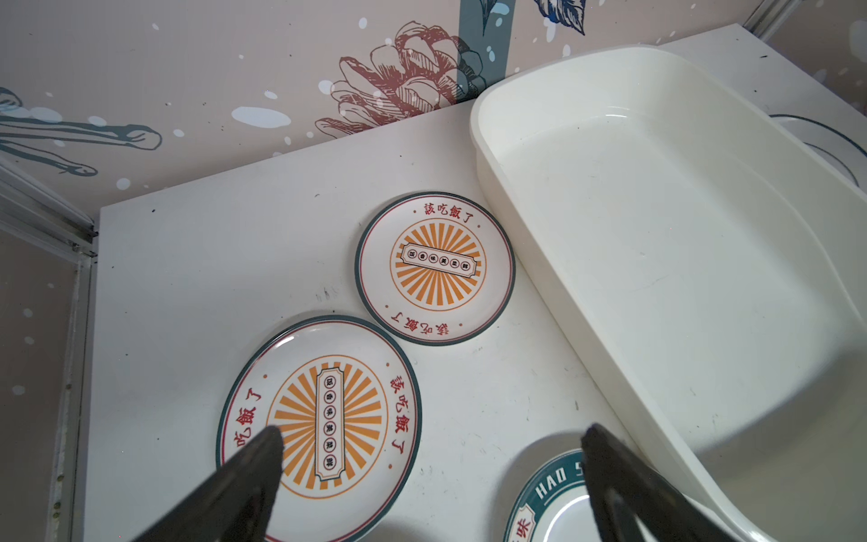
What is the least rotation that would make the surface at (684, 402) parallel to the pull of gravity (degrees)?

About 89°

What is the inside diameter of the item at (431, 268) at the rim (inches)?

About 6.5 inches

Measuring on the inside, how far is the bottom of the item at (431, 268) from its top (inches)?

About 0.5 inches

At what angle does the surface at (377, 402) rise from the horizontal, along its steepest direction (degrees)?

About 3°

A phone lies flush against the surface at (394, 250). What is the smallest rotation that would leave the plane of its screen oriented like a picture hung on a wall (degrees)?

About 83°

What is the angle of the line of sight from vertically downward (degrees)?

About 25°

